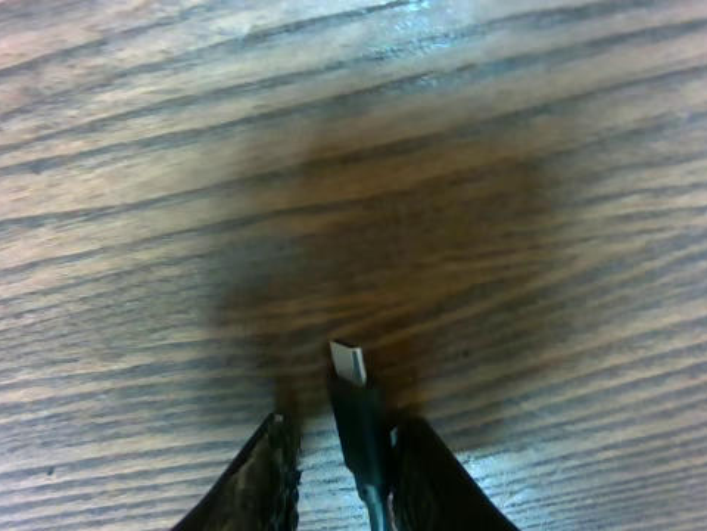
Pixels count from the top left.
Let me know the depth of the surface at (128, 415). -> Looks like 4 inches.
From where this photo was taken, how far away is the surface at (131, 459)? -> The depth is 4 inches.
Give me the depth of the surface at (290, 22). -> It's roughly 3 inches from the lens.
What distance is there between the surface at (673, 276) and the surface at (296, 255)? -> That's roughly 3 inches.
Tell me the distance from the viewpoint to the surface at (673, 276). -> 3 inches from the camera.
What depth would a depth sensor at the camera report for the surface at (296, 255)? -> It's about 4 inches away.
Camera-to-surface at (701, 480) range? -> 4 inches from the camera.
